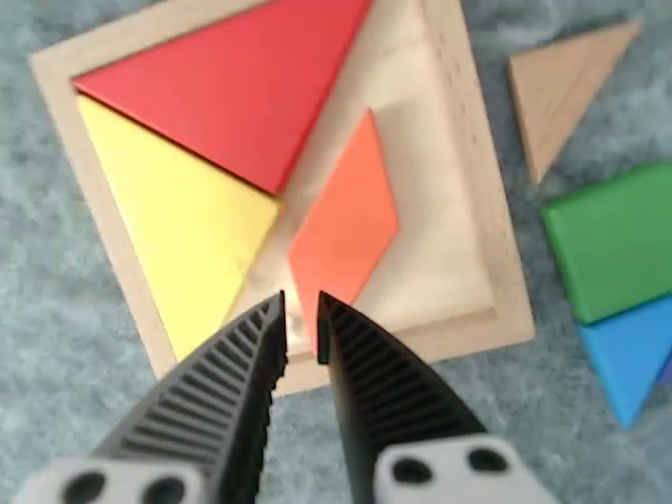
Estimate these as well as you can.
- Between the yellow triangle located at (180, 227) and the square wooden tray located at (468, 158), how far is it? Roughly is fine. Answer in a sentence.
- The distance from the square wooden tray located at (468, 158) to the yellow triangle located at (180, 227) is 0.09 metres.
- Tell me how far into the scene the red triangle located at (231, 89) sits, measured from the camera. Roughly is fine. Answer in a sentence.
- From the viewpoint of this photo, the red triangle located at (231, 89) is 0.14 metres away.
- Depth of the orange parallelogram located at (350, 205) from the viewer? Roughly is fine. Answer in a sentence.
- In this image, the depth of the orange parallelogram located at (350, 205) is roughly 0.14 metres.
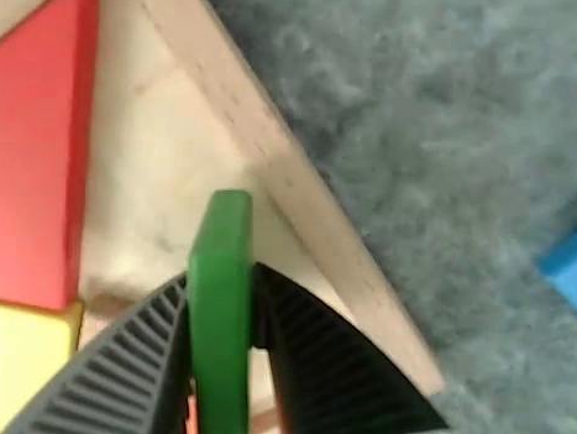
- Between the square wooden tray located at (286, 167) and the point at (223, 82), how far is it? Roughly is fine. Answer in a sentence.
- The distance from the point at (223, 82) to the square wooden tray located at (286, 167) is 0.02 metres.
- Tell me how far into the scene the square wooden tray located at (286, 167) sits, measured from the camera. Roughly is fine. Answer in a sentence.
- From the viewpoint of this photo, the square wooden tray located at (286, 167) is 0.11 metres away.
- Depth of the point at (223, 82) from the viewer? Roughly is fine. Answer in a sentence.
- In this image, the depth of the point at (223, 82) is roughly 0.10 metres.
